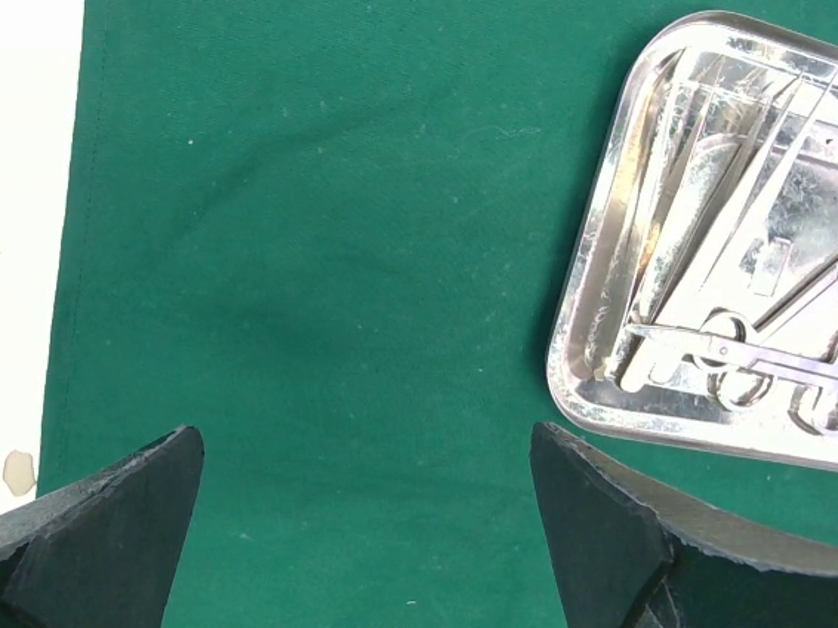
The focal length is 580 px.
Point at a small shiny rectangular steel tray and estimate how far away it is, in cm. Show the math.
Pixel: (720, 251)
Opposite edges: (699, 448), (763, 24)
Apparent span = √((763 - 699)² + (448 - 24)²) = 429 px
Actual span ≈ 17.2 cm
Depth = focal length × actual span / apparent span = 580 × 17.2 / 429 = 23.3 cm
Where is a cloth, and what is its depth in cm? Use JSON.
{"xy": [332, 174], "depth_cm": 20.6}
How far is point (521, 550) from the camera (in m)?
0.260
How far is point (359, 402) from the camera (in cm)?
22.9
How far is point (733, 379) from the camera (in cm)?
25.2
